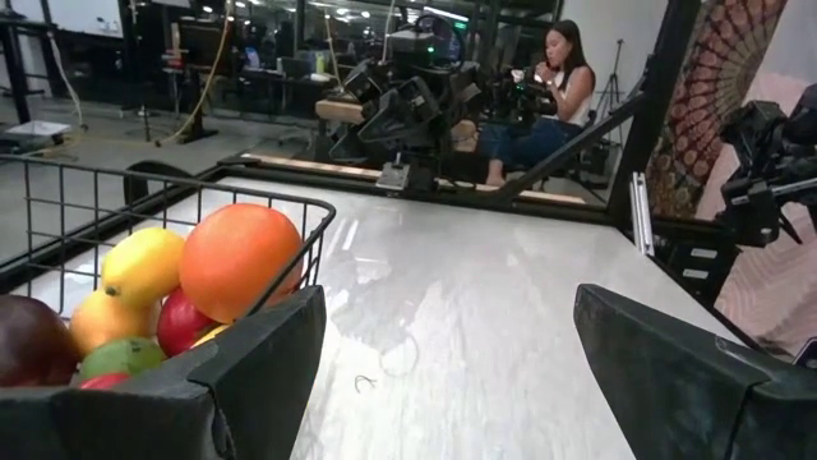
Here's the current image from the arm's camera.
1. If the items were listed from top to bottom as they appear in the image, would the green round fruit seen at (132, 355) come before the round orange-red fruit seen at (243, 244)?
No
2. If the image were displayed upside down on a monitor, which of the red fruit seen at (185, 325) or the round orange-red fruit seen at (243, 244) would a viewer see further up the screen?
The red fruit
